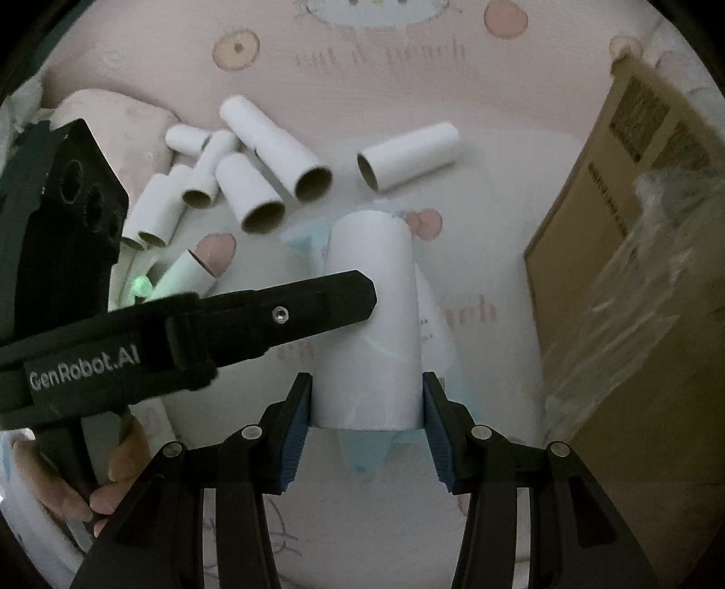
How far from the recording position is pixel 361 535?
0.491ft

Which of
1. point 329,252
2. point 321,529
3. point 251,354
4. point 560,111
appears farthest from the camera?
point 560,111

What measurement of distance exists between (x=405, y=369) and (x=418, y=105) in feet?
1.079

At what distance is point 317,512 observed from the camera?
0.159m

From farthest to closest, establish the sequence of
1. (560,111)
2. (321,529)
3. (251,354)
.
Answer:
(560,111) → (321,529) → (251,354)

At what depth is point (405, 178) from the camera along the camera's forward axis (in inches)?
9.04

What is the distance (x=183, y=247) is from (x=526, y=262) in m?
0.335

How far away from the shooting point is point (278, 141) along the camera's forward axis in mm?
234

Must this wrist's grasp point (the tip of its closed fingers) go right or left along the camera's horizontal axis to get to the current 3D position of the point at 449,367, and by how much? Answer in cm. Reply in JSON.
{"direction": "right", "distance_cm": 4.7}

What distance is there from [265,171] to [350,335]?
235 millimetres

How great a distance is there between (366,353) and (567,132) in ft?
1.328

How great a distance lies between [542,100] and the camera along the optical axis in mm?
241

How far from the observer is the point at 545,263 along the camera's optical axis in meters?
0.167

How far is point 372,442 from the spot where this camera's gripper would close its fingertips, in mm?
46

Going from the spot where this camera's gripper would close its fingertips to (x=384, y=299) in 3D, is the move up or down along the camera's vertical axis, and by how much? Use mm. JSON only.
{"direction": "up", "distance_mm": 39}

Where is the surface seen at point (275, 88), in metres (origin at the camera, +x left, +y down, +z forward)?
(0.113, -0.277, 0.262)

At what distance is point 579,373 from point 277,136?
31.9cm

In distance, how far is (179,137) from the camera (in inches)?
10.50

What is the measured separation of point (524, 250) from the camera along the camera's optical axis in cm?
20.4

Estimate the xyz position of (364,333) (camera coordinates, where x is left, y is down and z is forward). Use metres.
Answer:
(0.000, 0.010, 0.101)

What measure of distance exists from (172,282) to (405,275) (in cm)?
20.1

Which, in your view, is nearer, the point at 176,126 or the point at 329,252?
the point at 329,252

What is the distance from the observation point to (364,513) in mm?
156

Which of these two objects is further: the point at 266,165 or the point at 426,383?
the point at 266,165

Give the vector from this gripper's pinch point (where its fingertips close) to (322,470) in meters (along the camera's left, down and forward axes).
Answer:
(0.030, 0.079, 0.042)

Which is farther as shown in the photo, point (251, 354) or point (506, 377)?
point (506, 377)

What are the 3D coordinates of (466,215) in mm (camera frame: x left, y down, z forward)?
(-90, -79, 224)
